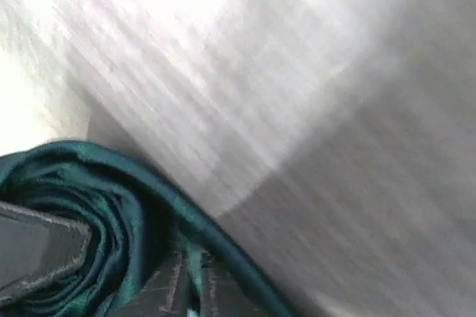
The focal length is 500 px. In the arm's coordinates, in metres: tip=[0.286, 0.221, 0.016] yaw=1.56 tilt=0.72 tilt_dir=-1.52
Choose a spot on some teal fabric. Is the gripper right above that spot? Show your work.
Teal fabric: at (141, 218)
Going straight down, the gripper lands at: (192, 264)
Offset right in the picture: about -0.015 m
Offset up in the picture: about 0.014 m
Picture right, in the arm's axes = (cos(yaw), sin(yaw)) = (cos(1.56), sin(1.56)) = (0.011, 1.000)
Picture up, in the arm's axes = (-sin(yaw), cos(yaw)) = (-1.000, 0.011)
Move = offset right * picture right + offset up * picture up = -0.015 * (0.011, 1.000) + 0.014 * (-1.000, 0.011) = (-0.014, -0.015) m
New position = tip + move = (0.286, 0.221) + (-0.014, -0.015) = (0.272, 0.206) m
Distance to move = sqrt((-0.014)^2 + (-0.015)^2) = 0.021 m
Lined up (within 0.02 m)? 0.021 >= 0.02, so no
